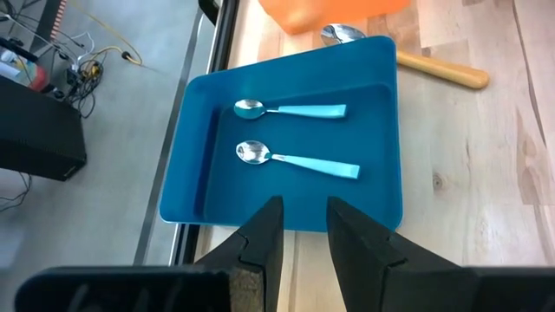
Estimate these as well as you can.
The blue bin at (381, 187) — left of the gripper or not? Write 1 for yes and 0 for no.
0
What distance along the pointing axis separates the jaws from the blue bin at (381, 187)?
162 millimeters
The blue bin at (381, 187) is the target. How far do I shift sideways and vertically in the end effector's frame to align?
right: 92 millimeters, down: 70 millimeters
